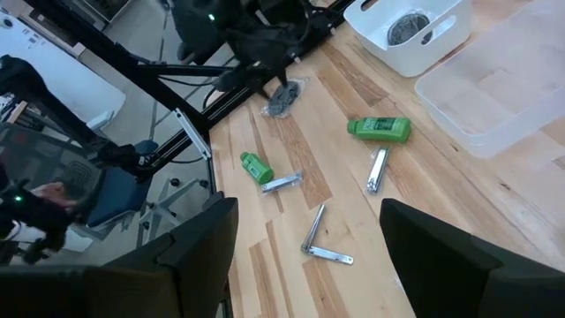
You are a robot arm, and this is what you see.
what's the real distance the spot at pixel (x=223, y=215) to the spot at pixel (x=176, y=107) 71.3 centimetres
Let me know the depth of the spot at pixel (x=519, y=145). 34.5 centimetres
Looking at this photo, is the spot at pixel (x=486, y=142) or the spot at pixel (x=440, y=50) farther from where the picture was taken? the spot at pixel (x=440, y=50)
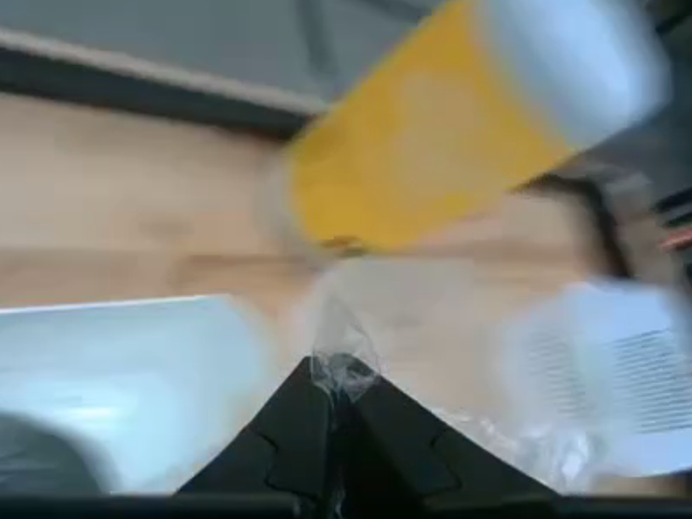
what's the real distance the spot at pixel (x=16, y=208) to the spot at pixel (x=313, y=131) 19.1 centimetres
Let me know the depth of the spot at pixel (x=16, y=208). 27.8 centimetres
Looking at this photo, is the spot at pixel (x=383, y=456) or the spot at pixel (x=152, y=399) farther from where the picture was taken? the spot at pixel (x=152, y=399)
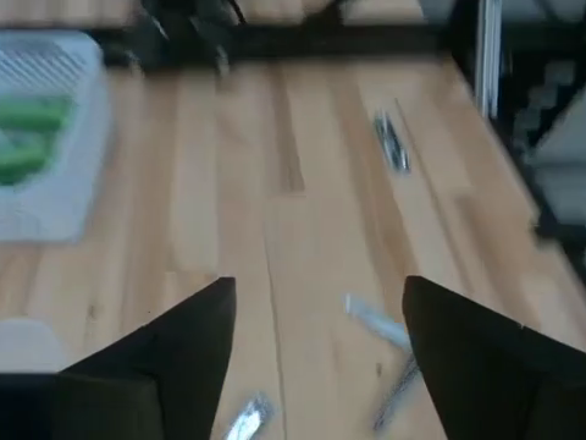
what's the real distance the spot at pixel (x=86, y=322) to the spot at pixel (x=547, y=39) 65.5 centimetres
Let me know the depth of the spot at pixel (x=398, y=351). 31.0 centimetres
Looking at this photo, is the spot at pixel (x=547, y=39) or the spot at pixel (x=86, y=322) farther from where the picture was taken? the spot at pixel (x=547, y=39)
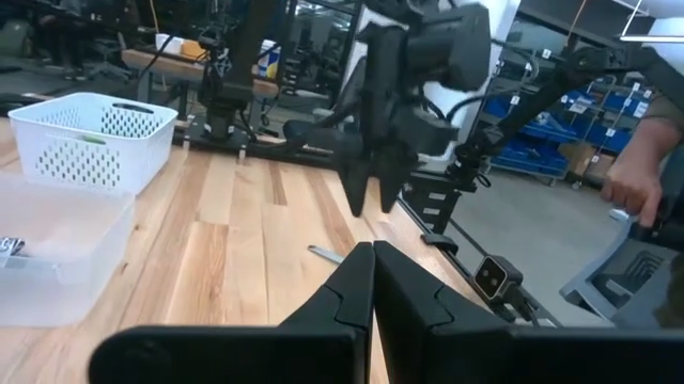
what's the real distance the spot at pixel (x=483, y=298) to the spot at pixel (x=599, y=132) 511.6 centimetres
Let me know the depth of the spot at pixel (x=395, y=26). 36.4 centimetres
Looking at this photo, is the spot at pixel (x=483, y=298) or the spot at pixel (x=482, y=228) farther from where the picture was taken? the spot at pixel (x=482, y=228)
